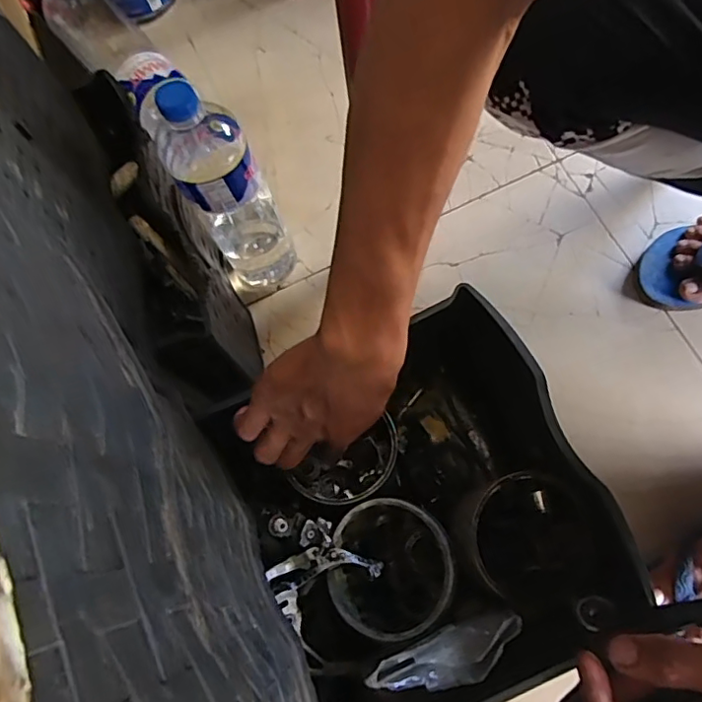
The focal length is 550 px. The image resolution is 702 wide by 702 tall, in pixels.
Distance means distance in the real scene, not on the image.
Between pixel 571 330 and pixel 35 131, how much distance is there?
0.540 meters

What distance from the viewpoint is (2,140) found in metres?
0.332

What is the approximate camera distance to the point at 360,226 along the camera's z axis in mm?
325

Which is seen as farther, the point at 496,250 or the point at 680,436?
the point at 496,250

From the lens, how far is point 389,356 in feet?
1.166

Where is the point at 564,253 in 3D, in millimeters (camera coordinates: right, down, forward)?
(265, -120, 659)

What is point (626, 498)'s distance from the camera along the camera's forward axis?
558mm

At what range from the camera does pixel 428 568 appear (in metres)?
0.452

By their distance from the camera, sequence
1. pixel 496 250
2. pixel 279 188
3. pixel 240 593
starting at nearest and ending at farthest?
pixel 240 593 → pixel 496 250 → pixel 279 188

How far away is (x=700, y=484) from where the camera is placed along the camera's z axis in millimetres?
546

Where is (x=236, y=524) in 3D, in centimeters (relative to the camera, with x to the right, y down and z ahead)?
(-7.6, 11.7, 38.0)

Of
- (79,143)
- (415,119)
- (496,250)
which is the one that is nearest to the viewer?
(415,119)

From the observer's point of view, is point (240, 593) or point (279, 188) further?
point (279, 188)

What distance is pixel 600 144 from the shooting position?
17.16 inches

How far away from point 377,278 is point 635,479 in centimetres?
41.4

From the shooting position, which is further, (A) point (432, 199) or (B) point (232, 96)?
(B) point (232, 96)

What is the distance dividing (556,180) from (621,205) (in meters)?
0.087

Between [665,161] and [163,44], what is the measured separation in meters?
0.708

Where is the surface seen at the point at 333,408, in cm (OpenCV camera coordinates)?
(-1.1, 4.0, 38.4)

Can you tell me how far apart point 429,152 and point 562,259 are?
1.347 feet

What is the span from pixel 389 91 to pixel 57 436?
242mm

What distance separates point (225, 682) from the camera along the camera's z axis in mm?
172

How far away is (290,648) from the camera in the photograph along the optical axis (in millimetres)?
356
